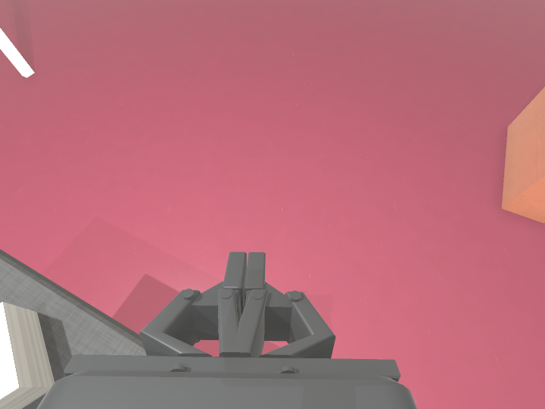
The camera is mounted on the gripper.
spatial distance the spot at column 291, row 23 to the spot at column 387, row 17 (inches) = 26.8
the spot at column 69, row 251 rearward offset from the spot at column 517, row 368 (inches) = 7.8
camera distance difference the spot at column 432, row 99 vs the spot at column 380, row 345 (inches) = 24.6
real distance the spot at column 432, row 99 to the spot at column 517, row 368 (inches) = 48.8
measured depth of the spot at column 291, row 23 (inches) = 75.7
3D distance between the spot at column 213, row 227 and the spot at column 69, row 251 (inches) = 20.8
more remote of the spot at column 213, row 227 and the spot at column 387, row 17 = spot at column 387, row 17
